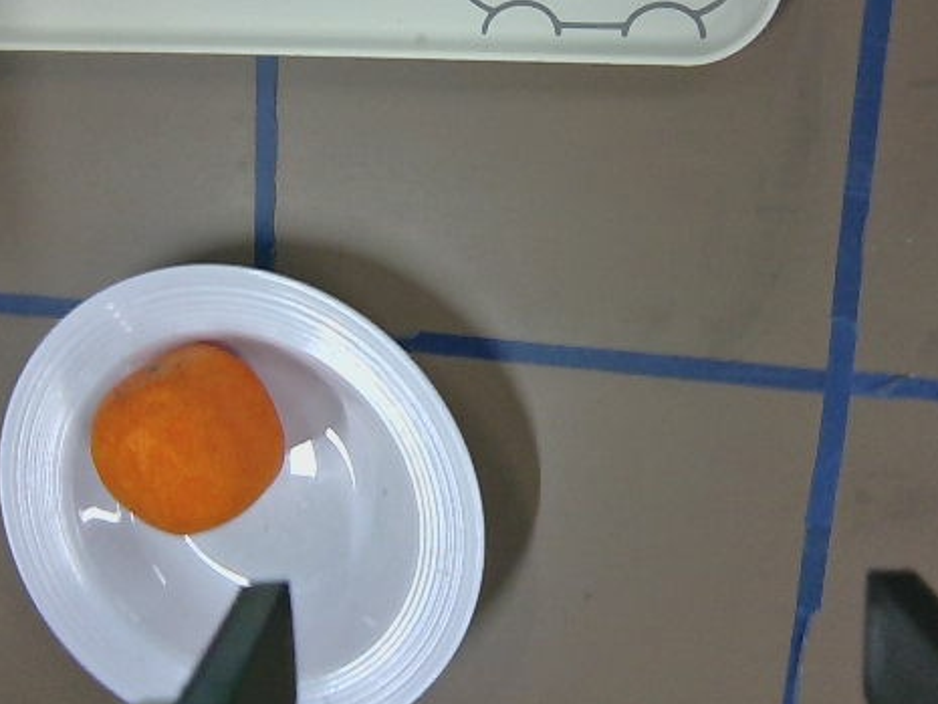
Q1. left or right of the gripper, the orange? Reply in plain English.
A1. With the gripper as reference, the orange sits to the left.

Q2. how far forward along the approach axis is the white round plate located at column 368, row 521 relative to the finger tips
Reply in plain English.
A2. The approach-axis offset between the TCP and the white round plate is 25.2 cm.

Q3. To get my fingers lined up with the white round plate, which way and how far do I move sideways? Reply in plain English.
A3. Relative to the jaws, the side-to-side position of the white round plate is 7.4 cm to the left.

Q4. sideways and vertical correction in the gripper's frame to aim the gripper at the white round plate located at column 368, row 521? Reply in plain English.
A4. In gripper coordinates, pointing the fingers straight at the white round plate located at column 368, row 521 calls for a shift of 7.4 cm to the left and 8.9 cm down.

